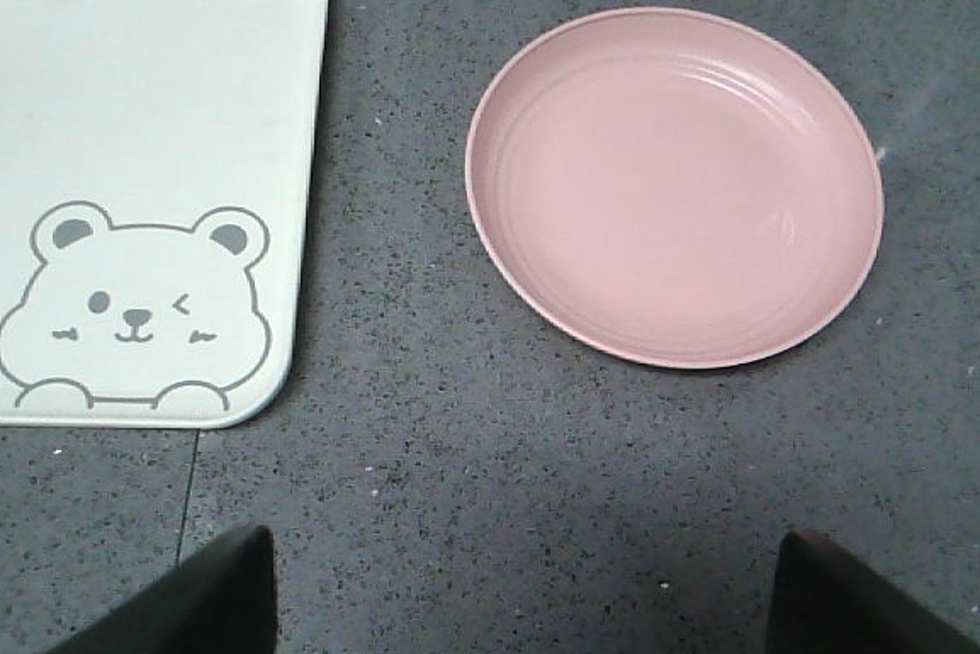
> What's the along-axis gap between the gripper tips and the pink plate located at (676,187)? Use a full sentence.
Along the gripper's pointing direction, the pink plate located at (676,187) lies ahead of the fingertips by 0.330 meters.
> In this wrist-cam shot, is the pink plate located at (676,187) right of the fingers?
yep
